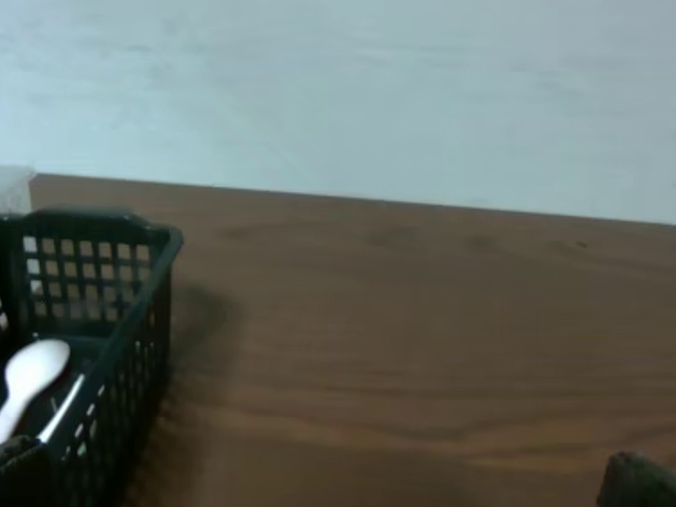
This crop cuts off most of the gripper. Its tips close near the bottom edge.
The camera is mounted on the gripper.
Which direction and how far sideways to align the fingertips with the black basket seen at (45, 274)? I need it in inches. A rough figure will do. Left 7 in
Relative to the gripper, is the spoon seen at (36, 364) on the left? Yes
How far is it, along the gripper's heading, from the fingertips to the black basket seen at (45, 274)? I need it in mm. Approx. 264 mm
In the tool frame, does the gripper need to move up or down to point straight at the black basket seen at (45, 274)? Down
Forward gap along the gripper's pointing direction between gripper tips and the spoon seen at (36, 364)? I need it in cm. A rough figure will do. Approx. 23 cm
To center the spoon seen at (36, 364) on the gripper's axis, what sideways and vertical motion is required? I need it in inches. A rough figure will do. Left 7 in / down 5 in
